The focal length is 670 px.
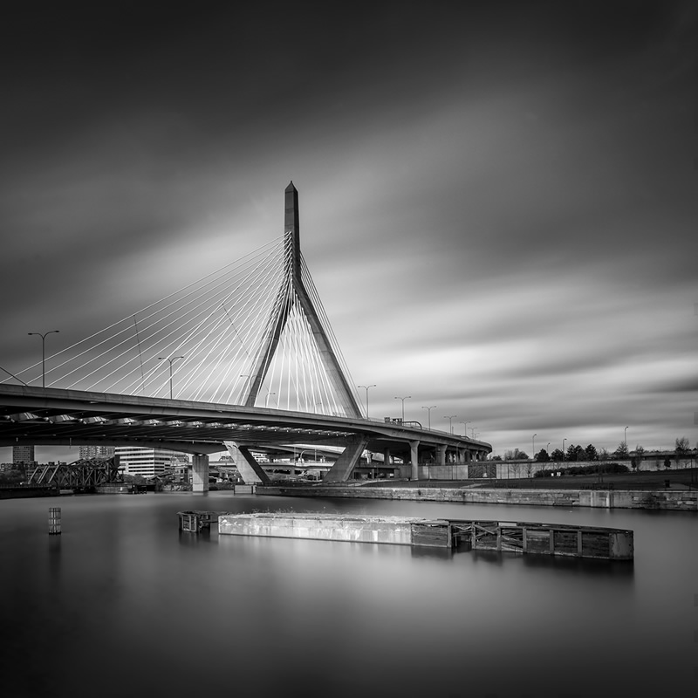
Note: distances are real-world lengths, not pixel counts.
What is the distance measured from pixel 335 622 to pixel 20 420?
149 ft

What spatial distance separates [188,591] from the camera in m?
25.5

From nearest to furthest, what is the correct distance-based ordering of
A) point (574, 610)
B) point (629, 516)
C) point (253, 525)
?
point (574, 610)
point (253, 525)
point (629, 516)

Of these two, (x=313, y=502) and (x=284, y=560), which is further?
(x=313, y=502)

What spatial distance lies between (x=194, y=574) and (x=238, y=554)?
16.5ft

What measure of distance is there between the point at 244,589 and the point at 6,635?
8592 mm

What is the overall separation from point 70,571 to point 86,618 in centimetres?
1000

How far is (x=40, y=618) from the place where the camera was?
69.6ft

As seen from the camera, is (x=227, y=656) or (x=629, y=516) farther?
(x=629, y=516)

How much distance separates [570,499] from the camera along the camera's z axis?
5828 centimetres

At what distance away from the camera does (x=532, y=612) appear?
21172mm

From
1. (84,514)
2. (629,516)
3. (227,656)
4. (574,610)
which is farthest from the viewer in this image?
(84,514)

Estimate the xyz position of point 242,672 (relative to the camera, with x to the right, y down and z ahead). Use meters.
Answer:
(-2.56, 7.76, 16.09)

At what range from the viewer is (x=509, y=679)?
1544 cm

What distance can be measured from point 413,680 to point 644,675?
216 inches

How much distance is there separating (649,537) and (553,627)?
20674 millimetres

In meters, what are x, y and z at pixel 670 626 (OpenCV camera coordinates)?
(9.55, 8.25, 19.92)

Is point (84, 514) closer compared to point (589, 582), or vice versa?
point (589, 582)

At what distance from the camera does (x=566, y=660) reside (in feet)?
54.6

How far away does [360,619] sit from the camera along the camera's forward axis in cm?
2089

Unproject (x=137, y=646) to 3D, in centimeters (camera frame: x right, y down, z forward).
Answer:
(-577, 810, 1830)

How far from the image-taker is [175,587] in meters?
26.1

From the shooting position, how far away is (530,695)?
1434 centimetres
